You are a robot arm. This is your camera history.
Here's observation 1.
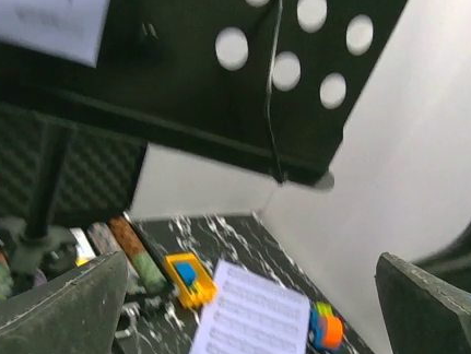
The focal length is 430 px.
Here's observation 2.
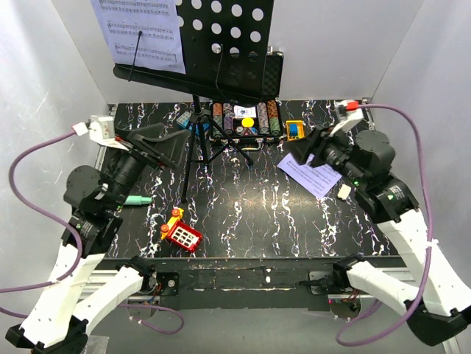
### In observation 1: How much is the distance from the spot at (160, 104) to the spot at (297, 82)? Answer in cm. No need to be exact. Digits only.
10

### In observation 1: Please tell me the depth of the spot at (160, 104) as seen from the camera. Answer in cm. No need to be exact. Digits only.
28

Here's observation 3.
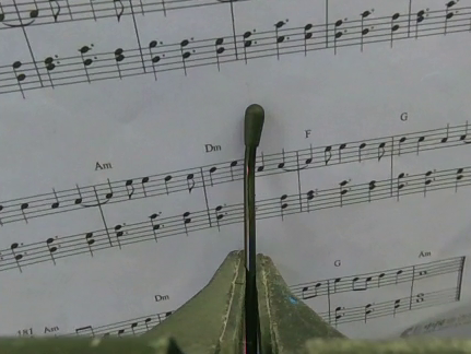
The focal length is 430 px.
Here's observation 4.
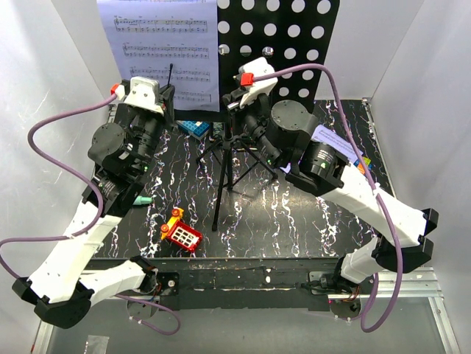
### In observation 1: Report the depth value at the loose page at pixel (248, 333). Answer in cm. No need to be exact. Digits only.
77

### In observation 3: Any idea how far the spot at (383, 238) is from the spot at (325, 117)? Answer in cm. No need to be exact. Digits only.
6

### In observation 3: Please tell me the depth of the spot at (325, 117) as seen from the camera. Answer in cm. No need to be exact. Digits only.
14

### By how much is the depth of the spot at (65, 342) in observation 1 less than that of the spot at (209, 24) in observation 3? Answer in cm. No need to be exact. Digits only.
4

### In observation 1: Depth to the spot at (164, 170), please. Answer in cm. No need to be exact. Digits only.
90

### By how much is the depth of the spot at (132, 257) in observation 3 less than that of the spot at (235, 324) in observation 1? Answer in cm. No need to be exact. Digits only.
62

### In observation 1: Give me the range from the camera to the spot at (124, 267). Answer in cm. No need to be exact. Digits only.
15

